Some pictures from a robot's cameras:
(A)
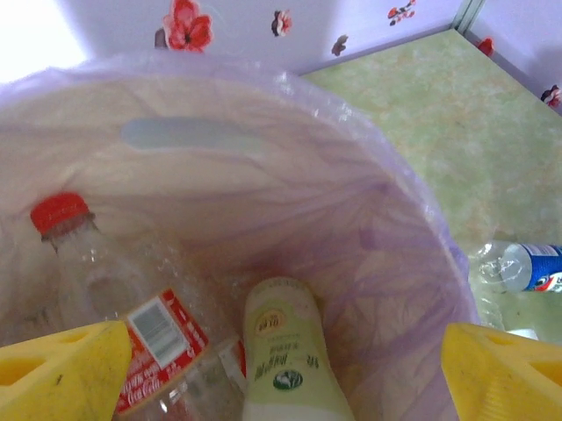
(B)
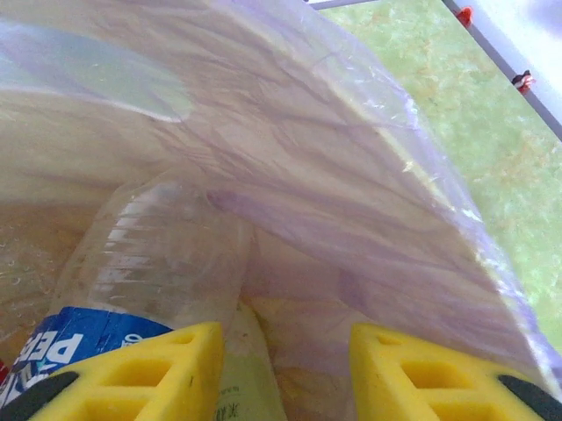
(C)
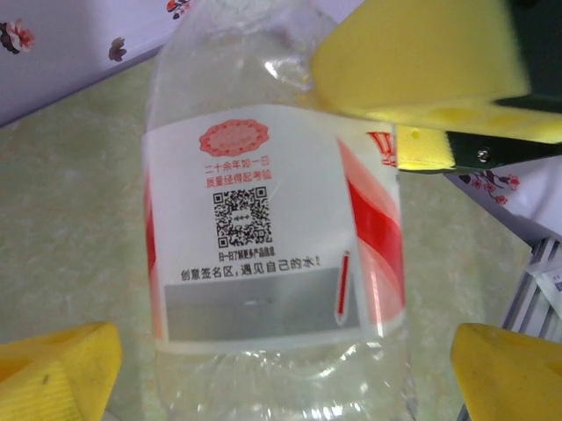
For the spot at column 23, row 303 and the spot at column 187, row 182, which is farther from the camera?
spot at column 23, row 303
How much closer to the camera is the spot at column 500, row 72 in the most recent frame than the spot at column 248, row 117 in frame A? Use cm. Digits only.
12.1
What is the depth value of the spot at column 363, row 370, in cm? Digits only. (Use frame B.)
7.5
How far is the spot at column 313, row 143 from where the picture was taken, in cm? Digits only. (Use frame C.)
7.5
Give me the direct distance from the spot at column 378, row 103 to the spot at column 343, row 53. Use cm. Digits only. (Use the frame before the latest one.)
1.4
